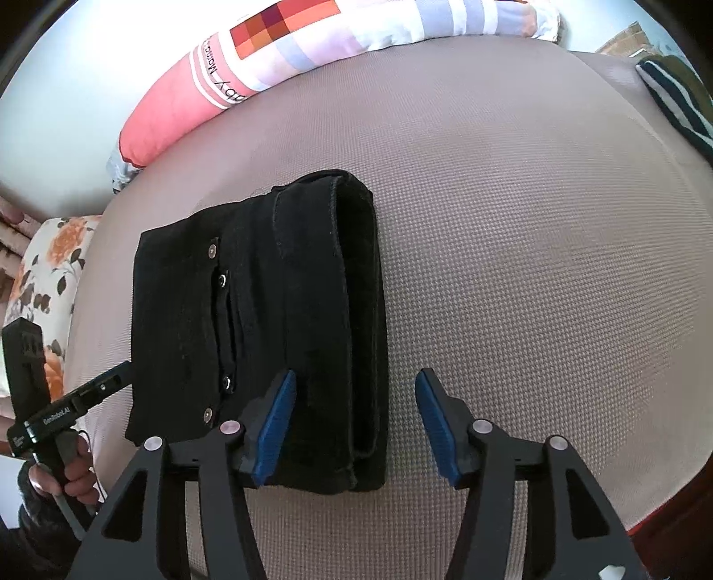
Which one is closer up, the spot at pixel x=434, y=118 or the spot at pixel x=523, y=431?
the spot at pixel x=523, y=431
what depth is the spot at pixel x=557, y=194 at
160 mm
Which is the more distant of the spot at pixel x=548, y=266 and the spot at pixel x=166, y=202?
the spot at pixel x=166, y=202
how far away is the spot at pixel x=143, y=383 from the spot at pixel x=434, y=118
389 mm
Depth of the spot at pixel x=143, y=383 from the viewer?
205 mm
